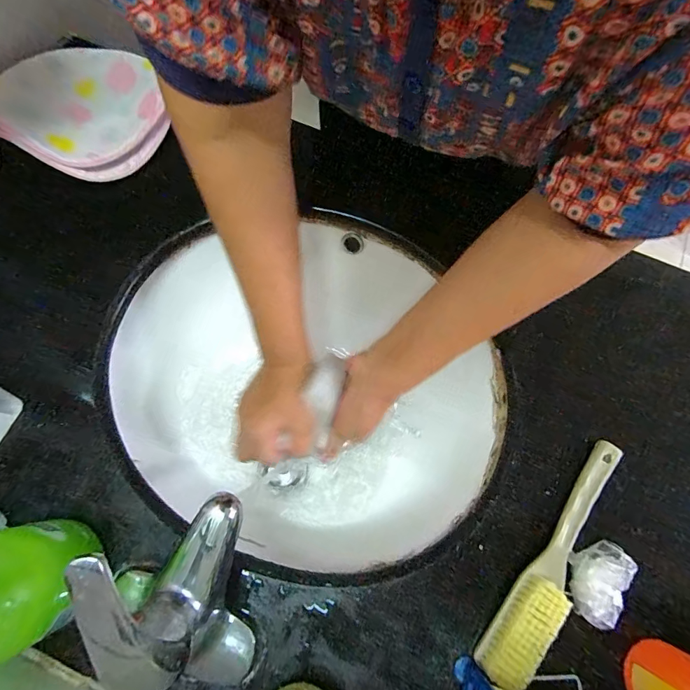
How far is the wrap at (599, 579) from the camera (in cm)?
32.3
